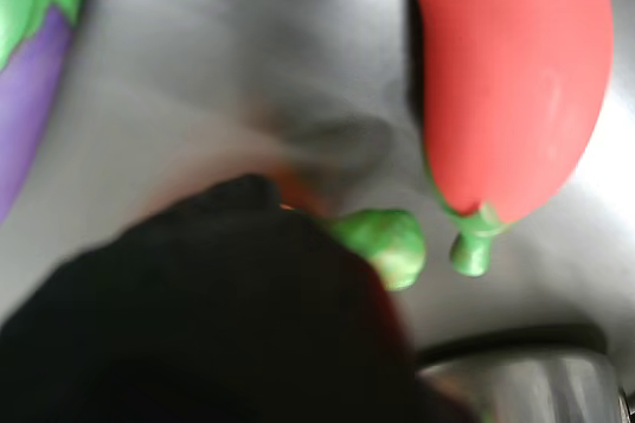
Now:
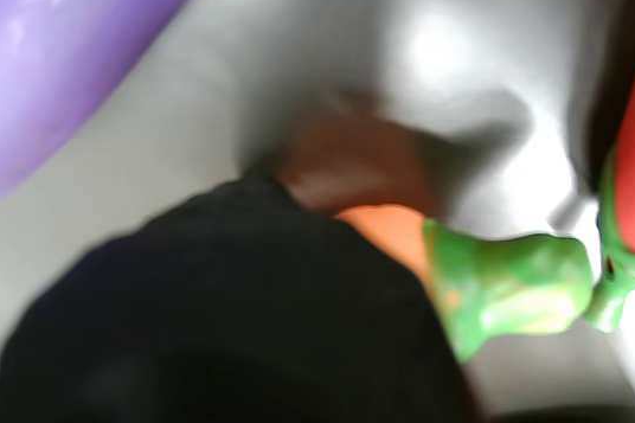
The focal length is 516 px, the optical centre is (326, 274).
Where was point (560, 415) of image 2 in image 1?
[508, 336]
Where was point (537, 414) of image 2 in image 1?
[484, 336]
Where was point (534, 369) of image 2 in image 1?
[461, 300]
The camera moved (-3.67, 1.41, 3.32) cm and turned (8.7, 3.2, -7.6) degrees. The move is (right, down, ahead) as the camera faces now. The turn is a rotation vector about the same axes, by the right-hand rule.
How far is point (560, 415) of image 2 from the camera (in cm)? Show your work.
In image 1: (508, 336)
Lens distortion: too large to triangulate
Depth ≈ 20.9 cm
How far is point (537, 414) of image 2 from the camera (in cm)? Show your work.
In image 1: (484, 336)
Lens distortion: too large to triangulate
Depth ≈ 20.7 cm
